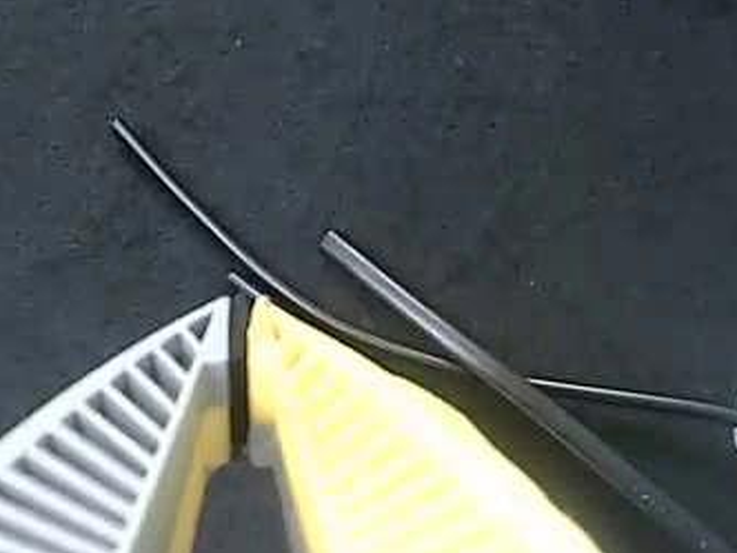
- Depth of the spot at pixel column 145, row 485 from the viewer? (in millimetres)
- ~97 millimetres
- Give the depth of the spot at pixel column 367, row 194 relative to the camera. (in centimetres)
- ~19.9 centimetres
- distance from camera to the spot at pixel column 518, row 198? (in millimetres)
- ~199 millimetres
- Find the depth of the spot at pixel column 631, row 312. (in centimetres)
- ~19.4 centimetres
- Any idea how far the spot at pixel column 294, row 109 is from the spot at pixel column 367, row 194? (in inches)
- ~0.9 inches
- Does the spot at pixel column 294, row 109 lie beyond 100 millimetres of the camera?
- yes
